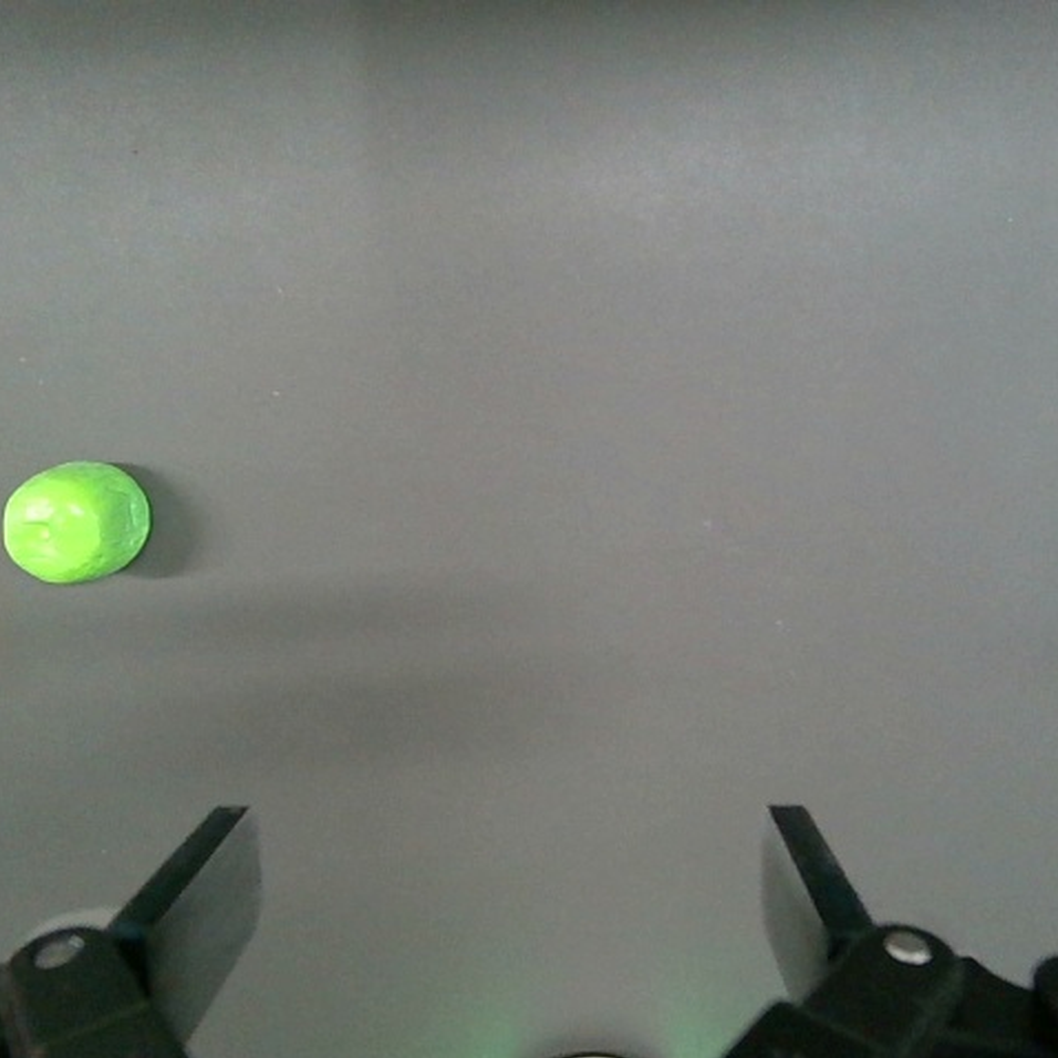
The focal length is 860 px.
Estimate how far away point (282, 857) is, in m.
0.628
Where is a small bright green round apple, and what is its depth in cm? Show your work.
Position in the image: (80, 519)
Edges: (77, 463), (77, 581)
Size in pixels = 581 - 463 = 118 px
True size ≈ 7.5 cm
Distance from the camera = focal length · true size / size in pixels = 860 · 7.5 / 118 = 54.7 cm
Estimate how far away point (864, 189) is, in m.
0.520
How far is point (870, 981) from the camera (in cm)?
9.9
